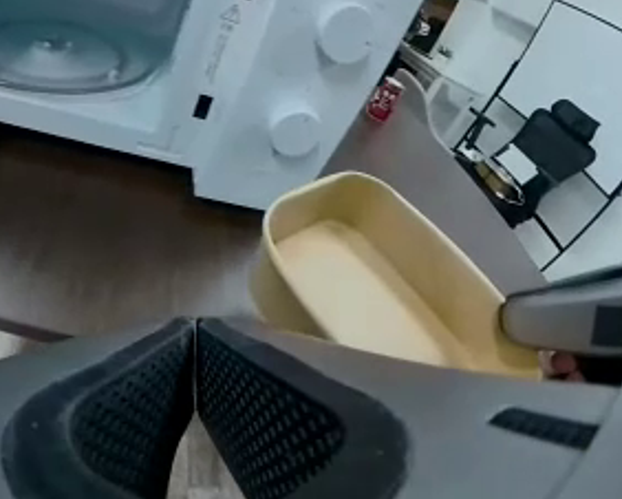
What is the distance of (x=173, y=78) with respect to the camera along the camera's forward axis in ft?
0.695

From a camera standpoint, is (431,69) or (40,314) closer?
(40,314)

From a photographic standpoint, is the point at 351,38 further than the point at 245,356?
Yes

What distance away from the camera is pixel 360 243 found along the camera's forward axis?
24.1 cm

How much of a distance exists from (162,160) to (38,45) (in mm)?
207

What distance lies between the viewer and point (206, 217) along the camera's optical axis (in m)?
0.283

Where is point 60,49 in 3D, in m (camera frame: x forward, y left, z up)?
(0.241, 0.258, 0.207)

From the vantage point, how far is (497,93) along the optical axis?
8.516 ft

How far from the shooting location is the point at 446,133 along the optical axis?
3089 millimetres

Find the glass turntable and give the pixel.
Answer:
(45,51)

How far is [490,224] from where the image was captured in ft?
2.097

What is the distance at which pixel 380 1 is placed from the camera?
181 mm

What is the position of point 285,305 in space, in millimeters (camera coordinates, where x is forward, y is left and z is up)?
(164, 11, -27)

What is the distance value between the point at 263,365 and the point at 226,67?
21.1 centimetres

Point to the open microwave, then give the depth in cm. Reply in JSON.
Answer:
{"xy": [305, 60], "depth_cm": 19.9}

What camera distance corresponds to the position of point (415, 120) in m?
0.881

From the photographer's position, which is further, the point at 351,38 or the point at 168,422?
the point at 351,38

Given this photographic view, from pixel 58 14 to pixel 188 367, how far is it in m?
0.463

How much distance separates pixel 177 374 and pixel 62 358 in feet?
0.132
